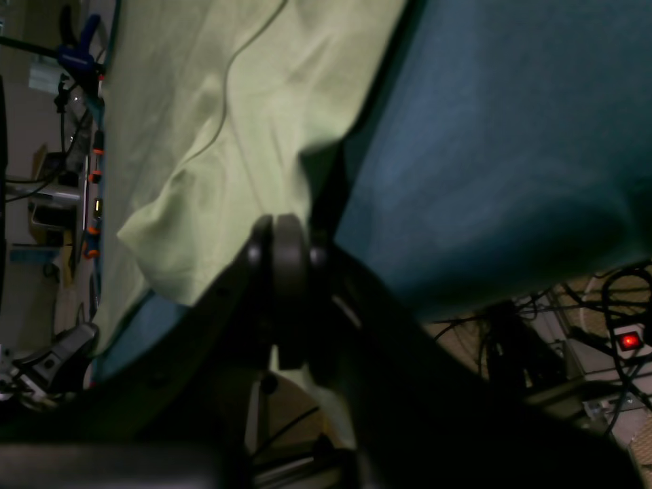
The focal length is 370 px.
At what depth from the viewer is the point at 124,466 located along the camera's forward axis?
0.119 feet

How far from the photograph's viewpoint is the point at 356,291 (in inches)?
3.21

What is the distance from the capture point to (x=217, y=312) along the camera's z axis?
0.242 ft

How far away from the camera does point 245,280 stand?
0.08 metres

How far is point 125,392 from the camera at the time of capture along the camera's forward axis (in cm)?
5.2

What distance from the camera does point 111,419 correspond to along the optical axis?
0.155 feet

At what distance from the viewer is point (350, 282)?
0.09 meters

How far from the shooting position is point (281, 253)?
0.09 m
